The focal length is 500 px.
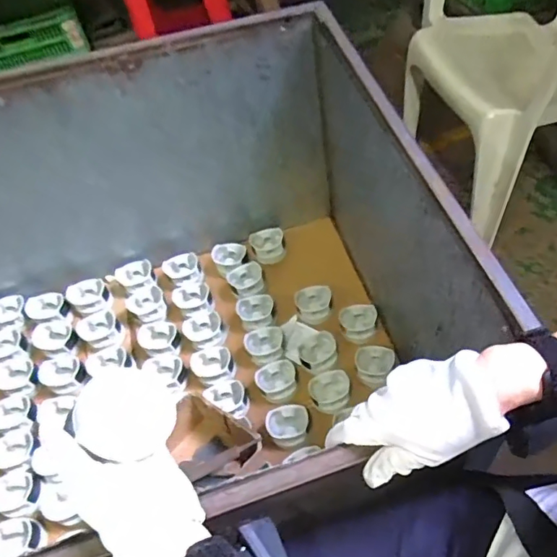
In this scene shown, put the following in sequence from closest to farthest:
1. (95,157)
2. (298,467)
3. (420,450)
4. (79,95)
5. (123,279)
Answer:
(420,450) → (298,467) → (79,95) → (95,157) → (123,279)

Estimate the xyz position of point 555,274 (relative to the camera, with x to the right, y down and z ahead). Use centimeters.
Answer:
(71.9, -1.3, 122.3)

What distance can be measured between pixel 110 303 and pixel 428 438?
90.7 centimetres

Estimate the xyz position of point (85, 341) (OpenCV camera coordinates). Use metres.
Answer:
(-0.381, 0.135, 1.075)

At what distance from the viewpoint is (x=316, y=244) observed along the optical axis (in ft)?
3.958

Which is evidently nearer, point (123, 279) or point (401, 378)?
point (401, 378)

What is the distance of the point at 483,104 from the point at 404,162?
51.9 cm

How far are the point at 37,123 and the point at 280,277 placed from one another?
53.8cm

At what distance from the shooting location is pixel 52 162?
101.8 centimetres

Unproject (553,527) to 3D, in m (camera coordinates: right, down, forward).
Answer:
(0.212, 0.192, 0.339)

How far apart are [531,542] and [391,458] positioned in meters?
0.126

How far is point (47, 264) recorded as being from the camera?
1.185 metres

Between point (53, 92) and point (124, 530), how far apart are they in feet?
2.485

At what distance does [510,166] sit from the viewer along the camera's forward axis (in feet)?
3.721

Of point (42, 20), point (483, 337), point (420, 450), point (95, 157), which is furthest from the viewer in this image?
point (42, 20)

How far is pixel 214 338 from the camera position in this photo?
102.6 cm

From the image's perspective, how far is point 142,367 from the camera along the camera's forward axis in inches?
39.95

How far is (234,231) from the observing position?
123.7 centimetres

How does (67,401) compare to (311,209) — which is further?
(311,209)

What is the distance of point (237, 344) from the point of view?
1070 millimetres

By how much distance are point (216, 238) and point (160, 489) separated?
868 millimetres

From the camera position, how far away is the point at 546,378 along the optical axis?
344 millimetres

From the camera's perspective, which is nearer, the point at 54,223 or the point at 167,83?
the point at 167,83
